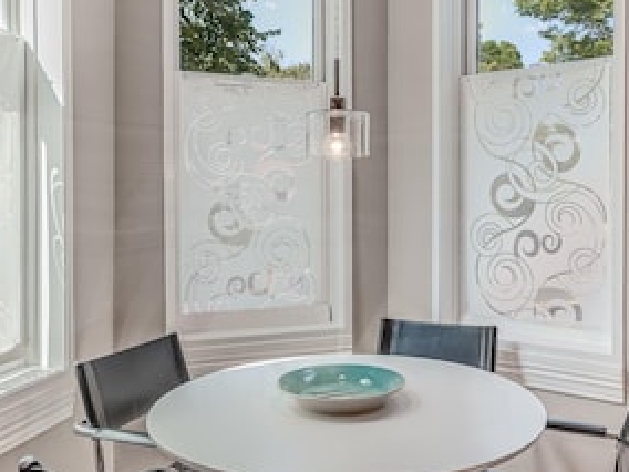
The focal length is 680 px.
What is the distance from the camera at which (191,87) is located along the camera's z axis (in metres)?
2.73

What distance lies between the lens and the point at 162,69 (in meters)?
2.65

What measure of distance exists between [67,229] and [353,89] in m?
1.29

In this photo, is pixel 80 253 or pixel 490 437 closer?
pixel 490 437

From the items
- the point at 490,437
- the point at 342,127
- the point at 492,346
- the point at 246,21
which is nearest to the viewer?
the point at 490,437

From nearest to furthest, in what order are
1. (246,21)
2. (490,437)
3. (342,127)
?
(490,437) < (342,127) < (246,21)

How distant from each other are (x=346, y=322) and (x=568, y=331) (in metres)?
0.92

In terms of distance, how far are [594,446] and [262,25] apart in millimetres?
2110

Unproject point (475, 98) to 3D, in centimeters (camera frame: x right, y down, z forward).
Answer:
(68, -58, 278)

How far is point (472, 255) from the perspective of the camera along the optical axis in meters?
2.84

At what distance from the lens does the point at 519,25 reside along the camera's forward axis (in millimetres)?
2699

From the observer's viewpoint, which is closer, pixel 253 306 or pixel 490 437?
pixel 490 437

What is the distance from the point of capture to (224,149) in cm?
279

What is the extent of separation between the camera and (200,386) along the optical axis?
80.5 inches

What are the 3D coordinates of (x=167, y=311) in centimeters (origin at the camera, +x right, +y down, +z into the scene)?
(-56, 28, 272)

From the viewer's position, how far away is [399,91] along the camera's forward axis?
2.93 metres

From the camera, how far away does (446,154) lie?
2826 millimetres

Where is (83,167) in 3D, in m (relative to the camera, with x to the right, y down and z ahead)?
(-0.80, -0.25, 2.45)

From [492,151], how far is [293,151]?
835mm

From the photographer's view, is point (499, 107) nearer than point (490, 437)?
No

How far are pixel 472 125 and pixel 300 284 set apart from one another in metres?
1.00

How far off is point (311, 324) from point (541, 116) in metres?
1.29

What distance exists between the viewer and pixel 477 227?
2.81 meters
